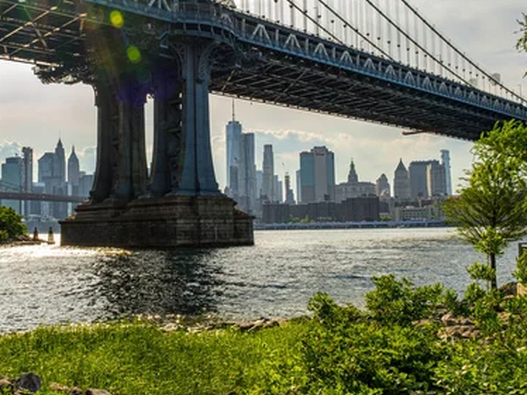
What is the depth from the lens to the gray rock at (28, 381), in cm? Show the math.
Edge pixels: (14, 382), (41, 382)
True size across the view ≈ 37.8 cm
Size in pixels = 41 − 14 = 27 px
Focal length ≈ 600 px
Depth = focal length × true size ÷ size in pixels = 600 × 37.8 ÷ 27 = 840.0 cm
